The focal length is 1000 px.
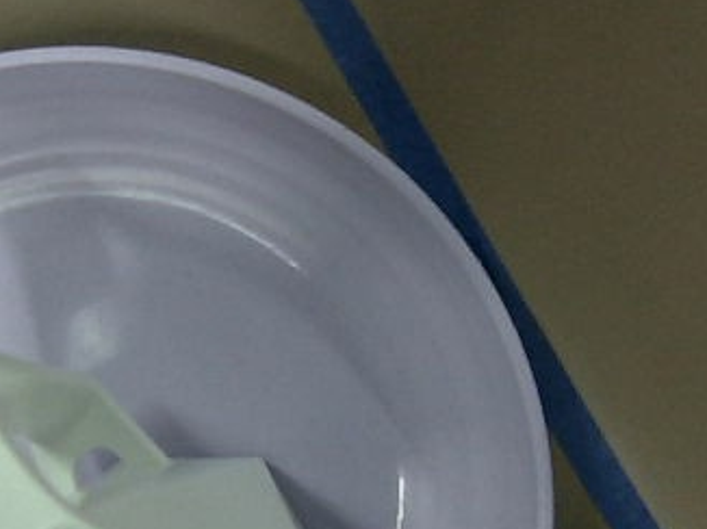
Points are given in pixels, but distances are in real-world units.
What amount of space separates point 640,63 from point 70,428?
5.96 inches

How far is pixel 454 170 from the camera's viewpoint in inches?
9.25

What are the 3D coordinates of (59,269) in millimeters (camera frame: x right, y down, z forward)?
(-68, 1, 228)

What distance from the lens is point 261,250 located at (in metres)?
0.229

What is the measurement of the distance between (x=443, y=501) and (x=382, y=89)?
0.096 metres

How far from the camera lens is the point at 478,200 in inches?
9.28

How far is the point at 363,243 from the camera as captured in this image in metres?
0.224

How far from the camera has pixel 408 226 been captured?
0.714ft

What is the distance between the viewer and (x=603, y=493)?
0.791 ft

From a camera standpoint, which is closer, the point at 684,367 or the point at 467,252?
the point at 467,252

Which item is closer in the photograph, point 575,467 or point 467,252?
point 467,252

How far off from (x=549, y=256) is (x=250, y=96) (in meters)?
0.079

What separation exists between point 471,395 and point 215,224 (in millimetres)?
69

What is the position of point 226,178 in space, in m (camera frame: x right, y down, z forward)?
(-0.028, -0.019, 0.225)

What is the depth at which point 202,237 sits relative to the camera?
229mm

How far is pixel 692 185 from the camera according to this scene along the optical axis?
0.781 ft

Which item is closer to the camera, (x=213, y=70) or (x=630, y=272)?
(x=213, y=70)

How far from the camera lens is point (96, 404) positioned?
215mm

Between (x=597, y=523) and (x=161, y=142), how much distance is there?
0.448 ft

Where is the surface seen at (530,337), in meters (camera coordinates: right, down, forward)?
(0.041, 0.017, 0.238)

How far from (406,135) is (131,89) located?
0.206 ft
